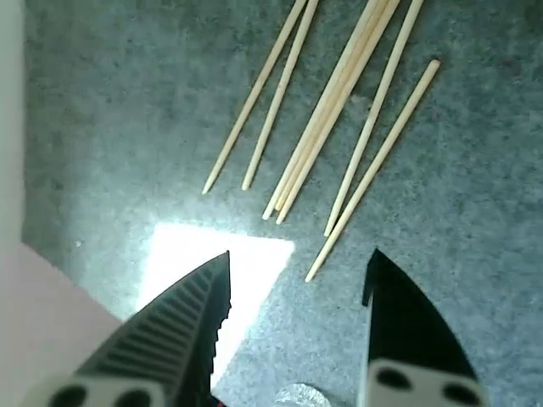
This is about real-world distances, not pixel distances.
Query: dist the spot at pixel column 429, row 189 to the spot at pixel column 260, row 187? Use a full sentence.
Result: The segment joining the spot at pixel column 429, row 189 and the spot at pixel column 260, row 187 has a length of 13.3 cm.
Query: quick q: the spot at pixel column 260, row 187 under 24 cm from the cam?
Result: no
Query: Is the spot at pixel column 261, row 116 farther from the camera than the spot at pixel column 440, row 114?
Result: yes
